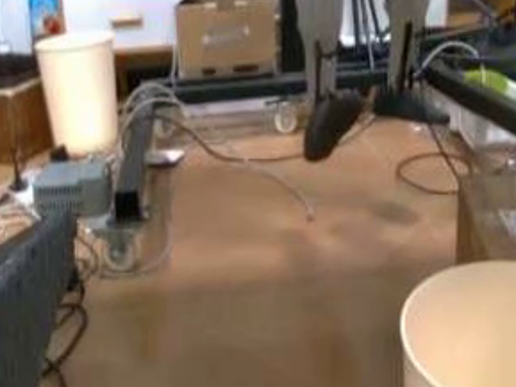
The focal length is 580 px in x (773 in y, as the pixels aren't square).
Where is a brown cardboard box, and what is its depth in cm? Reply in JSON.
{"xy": [224, 29], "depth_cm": 204.6}
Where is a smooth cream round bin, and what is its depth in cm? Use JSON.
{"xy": [77, 59], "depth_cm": 174.0}
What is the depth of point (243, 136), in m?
1.916
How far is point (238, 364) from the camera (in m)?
0.968
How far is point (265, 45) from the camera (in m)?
2.076
